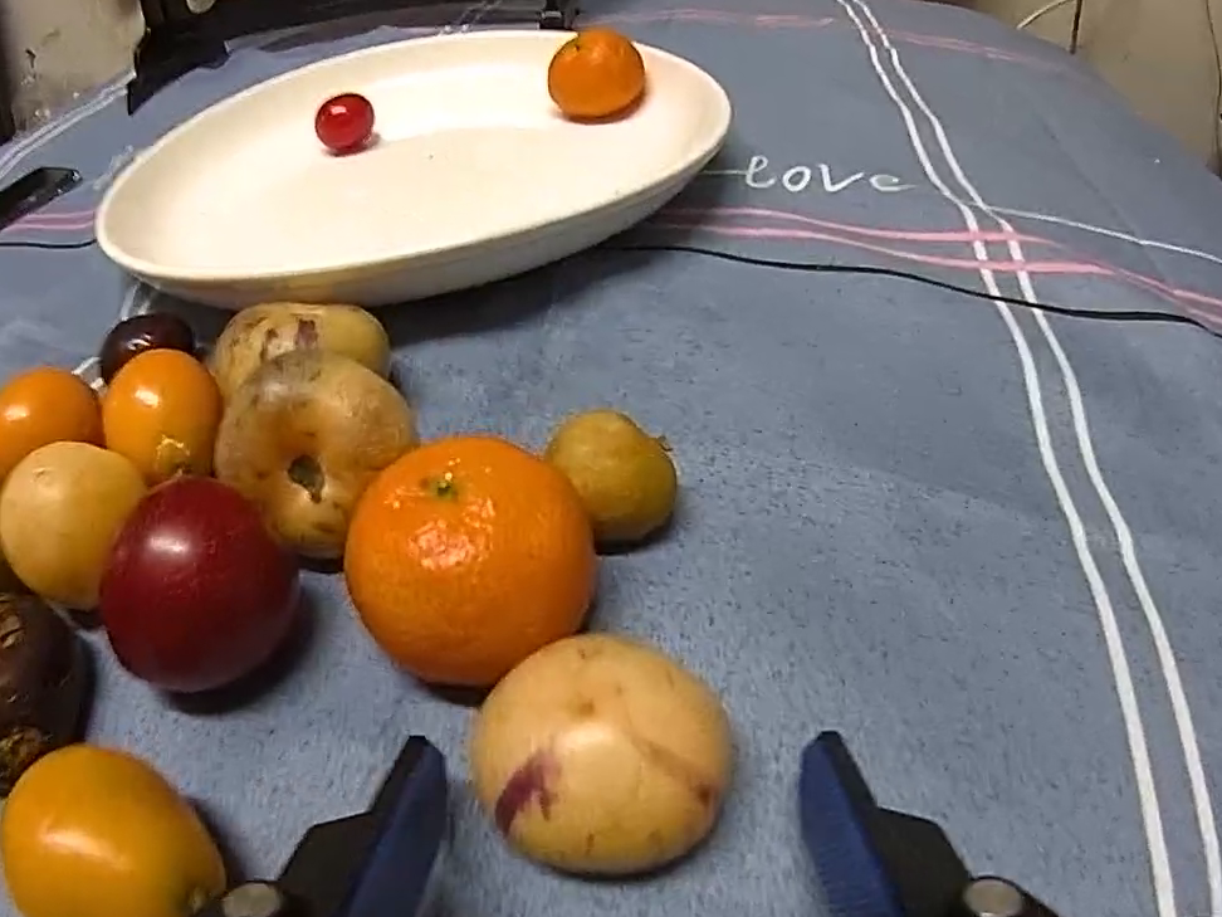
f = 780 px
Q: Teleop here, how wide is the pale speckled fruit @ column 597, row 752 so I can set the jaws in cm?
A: 3.9 cm
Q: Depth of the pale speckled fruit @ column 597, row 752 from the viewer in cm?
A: 10.6 cm
